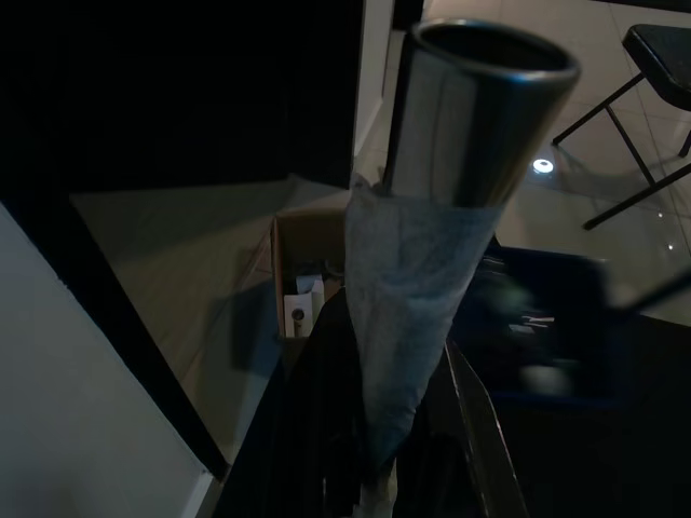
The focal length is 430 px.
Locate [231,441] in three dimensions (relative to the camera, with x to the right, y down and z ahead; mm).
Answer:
(-186, 286, 695)

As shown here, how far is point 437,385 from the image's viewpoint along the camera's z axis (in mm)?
70

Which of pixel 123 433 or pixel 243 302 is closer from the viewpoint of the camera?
pixel 123 433

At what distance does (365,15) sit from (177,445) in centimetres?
75.3

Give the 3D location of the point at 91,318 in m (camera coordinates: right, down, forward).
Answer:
(-0.169, 0.037, 0.284)

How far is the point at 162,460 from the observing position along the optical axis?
45.3cm

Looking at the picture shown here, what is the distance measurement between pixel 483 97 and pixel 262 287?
84.7 cm

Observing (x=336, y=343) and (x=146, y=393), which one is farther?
(x=146, y=393)

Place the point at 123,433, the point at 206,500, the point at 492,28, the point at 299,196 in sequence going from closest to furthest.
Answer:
1. the point at 492,28
2. the point at 123,433
3. the point at 206,500
4. the point at 299,196

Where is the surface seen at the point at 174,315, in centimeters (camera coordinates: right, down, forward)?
(-32.9, 10.0, 82.3)

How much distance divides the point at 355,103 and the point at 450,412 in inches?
34.99

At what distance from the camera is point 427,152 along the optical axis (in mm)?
55

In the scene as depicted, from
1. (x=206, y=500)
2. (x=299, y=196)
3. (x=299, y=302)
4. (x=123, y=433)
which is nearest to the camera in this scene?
(x=123, y=433)

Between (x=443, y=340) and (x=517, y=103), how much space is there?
0.032 m

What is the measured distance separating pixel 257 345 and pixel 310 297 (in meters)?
0.144

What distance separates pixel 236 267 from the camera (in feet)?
2.922

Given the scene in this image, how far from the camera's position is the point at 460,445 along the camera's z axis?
6.2 cm

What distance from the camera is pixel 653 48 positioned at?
2.907ft

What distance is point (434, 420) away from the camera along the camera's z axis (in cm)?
6.4

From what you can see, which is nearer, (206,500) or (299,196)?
(206,500)

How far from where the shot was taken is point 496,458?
6.2cm

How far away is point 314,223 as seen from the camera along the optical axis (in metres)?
0.800
